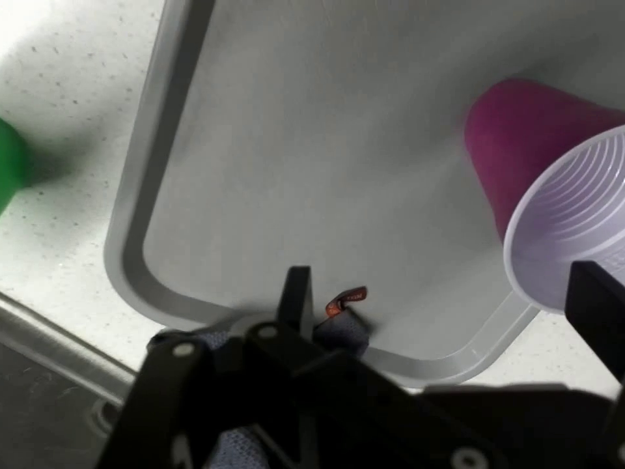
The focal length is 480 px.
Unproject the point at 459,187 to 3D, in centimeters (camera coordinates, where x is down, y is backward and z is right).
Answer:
(-3.1, -30.8, 9.7)

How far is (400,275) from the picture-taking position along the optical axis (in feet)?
1.144

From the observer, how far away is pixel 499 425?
0.280ft

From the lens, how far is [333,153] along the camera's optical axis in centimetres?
29.5

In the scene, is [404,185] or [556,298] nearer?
[556,298]

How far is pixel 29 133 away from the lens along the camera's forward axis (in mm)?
292

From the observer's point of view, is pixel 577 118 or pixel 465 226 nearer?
pixel 577 118

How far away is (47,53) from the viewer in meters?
0.266

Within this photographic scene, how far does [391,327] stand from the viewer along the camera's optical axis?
1.236 feet

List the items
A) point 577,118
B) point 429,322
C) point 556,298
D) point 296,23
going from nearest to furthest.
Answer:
point 577,118 → point 556,298 → point 296,23 → point 429,322

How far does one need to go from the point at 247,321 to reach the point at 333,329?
0.217 ft

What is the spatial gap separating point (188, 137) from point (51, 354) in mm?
226

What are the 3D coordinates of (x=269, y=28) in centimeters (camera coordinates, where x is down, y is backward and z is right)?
(-10.9, -25.6, -2.2)

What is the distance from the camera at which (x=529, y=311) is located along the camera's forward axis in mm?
361

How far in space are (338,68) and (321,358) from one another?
8.07 inches

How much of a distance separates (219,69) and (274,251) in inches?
4.94

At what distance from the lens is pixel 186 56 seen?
25.9 cm

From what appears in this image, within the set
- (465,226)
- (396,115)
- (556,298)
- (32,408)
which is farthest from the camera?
(32,408)

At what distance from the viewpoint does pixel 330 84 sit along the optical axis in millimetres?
272

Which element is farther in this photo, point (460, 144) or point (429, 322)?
point (429, 322)

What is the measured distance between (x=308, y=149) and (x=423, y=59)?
8.4 cm

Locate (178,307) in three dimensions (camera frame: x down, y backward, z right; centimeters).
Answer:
(5.2, -35.3, -9.6)

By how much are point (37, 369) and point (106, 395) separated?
56 millimetres
